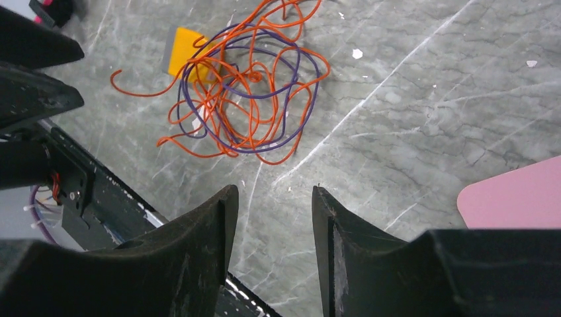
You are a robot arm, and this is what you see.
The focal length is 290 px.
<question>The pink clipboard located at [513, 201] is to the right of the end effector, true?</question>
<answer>Yep.</answer>
